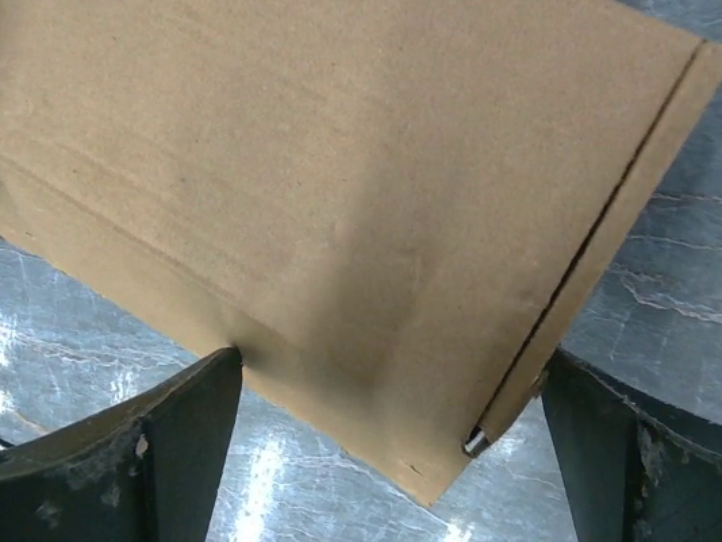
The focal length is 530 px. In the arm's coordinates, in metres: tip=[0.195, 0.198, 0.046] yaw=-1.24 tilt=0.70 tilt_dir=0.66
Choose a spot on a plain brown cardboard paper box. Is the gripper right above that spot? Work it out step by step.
Plain brown cardboard paper box: pixel (373, 181)
Spot straight below the gripper: (388, 362)
Error right in the picture ≈ 0.004 m
Error up in the picture ≈ 0.049 m
Picture right, in the arm's axes = (cos(yaw), sin(yaw)) = (cos(-1.24), sin(-1.24)) = (0.325, -0.946)
Picture up, in the arm's axes = (-sin(yaw), cos(yaw)) = (0.946, 0.325)
Move = error right · picture right + error up · picture up = 0.004 · (0.325, -0.946) + 0.049 · (0.946, 0.325) = (0.048, 0.012) m
Goal = tip + move = (0.195, 0.198) + (0.048, 0.012) = (0.243, 0.210) m
Distance to move = √(0.048² + 0.012²) = 0.049 m
Lined up (within 0.02 m)? 0.049 ≥ 0.02, so no
